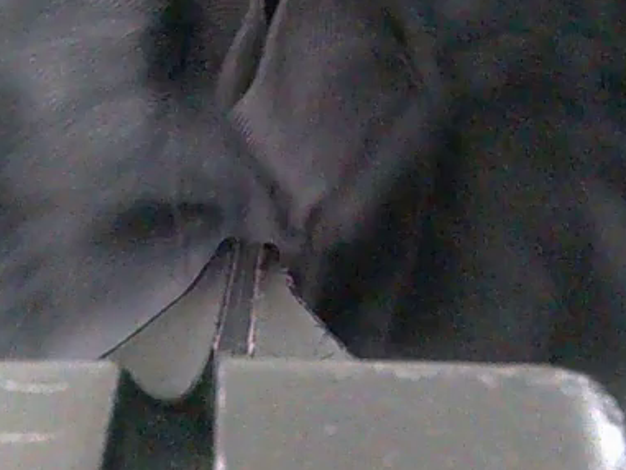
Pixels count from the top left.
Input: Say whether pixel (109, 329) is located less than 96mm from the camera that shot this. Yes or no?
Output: No.
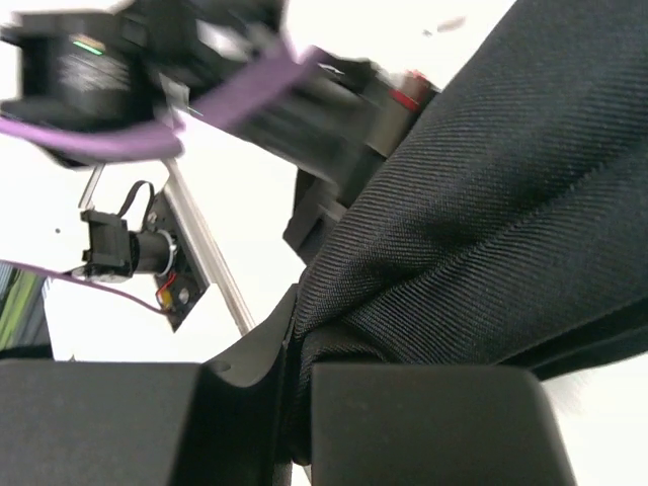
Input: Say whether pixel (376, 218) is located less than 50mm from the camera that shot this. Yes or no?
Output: No.
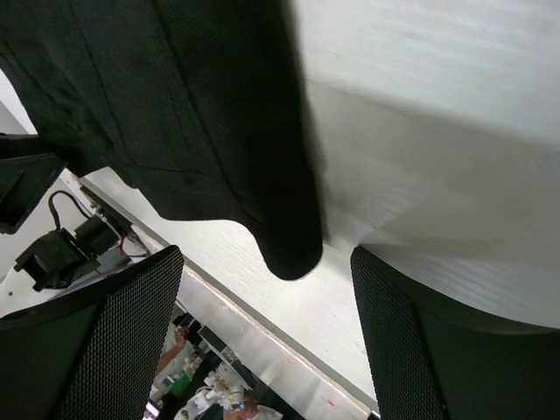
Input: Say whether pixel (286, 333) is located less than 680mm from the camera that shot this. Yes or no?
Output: Yes.
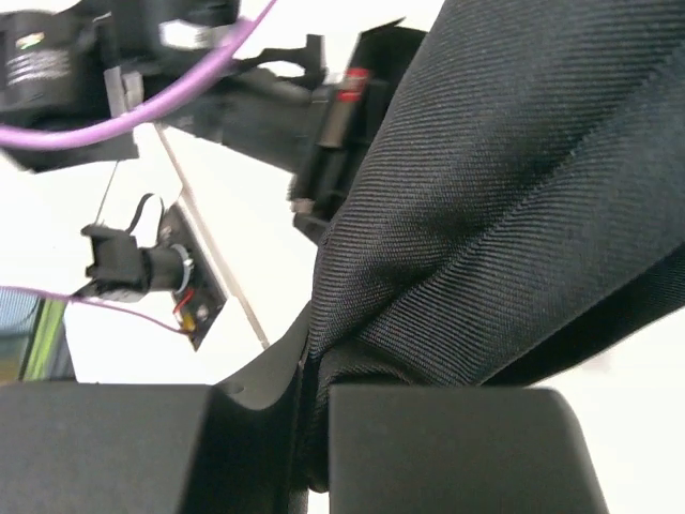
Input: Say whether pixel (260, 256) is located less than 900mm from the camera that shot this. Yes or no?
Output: Yes.
